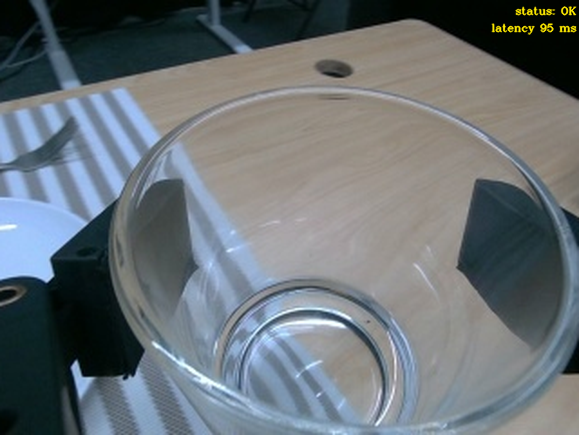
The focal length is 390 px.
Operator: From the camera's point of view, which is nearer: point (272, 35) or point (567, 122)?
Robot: point (567, 122)
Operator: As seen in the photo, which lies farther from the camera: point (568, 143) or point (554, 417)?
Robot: point (568, 143)
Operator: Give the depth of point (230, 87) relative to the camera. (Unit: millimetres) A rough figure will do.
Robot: 449
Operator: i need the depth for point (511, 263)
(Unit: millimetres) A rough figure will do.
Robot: 89
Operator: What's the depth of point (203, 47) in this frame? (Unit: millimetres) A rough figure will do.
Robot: 1877
